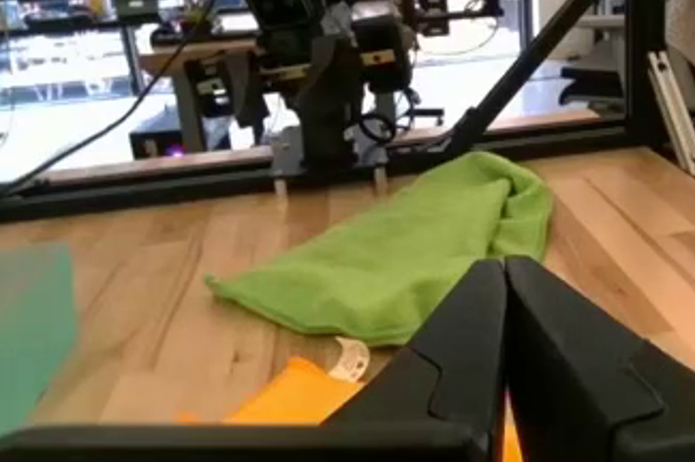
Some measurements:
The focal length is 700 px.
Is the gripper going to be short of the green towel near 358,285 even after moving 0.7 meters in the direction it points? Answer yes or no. no
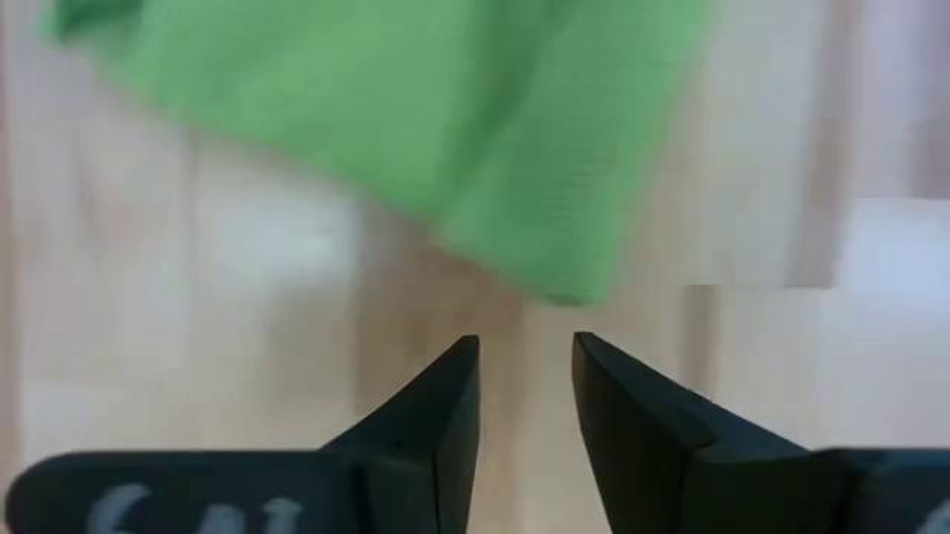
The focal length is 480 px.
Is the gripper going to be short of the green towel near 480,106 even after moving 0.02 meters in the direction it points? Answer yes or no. yes
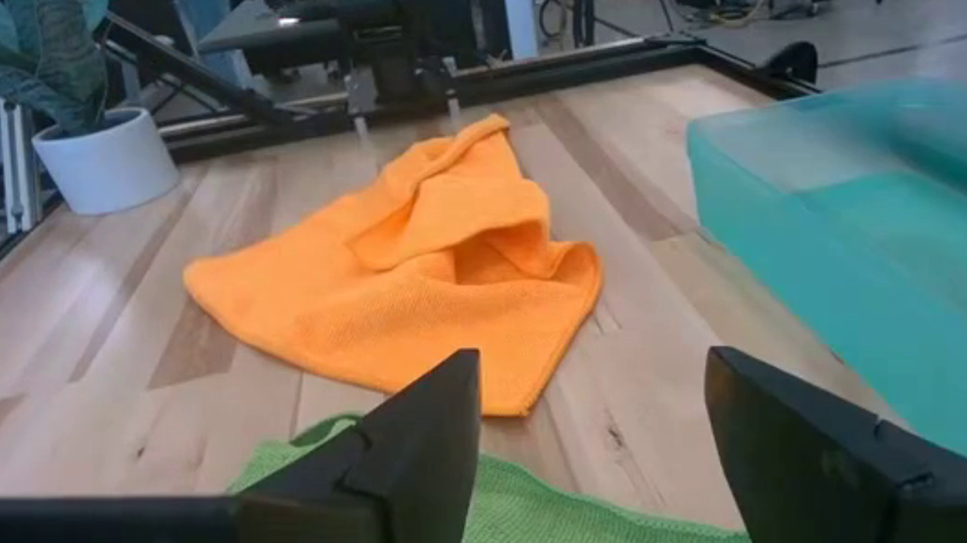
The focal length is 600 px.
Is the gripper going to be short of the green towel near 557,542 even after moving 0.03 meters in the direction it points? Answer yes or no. yes
